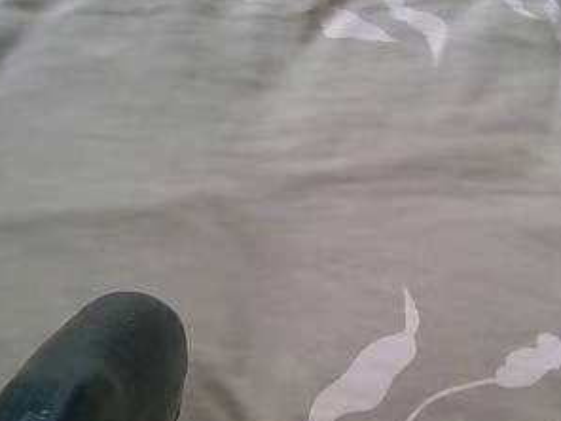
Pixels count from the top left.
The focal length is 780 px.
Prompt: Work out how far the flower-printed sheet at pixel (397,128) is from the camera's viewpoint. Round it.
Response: Close to 0.34m.

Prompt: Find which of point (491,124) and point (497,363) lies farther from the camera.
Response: Point (491,124), I'd say.

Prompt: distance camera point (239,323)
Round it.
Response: Point (239,323) sits about 0.31m away.

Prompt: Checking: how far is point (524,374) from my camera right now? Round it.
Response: It's roughly 0.28m from the lens.

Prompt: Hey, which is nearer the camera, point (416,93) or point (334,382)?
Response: point (334,382)

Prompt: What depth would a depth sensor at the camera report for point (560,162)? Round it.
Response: The depth is 0.31m.

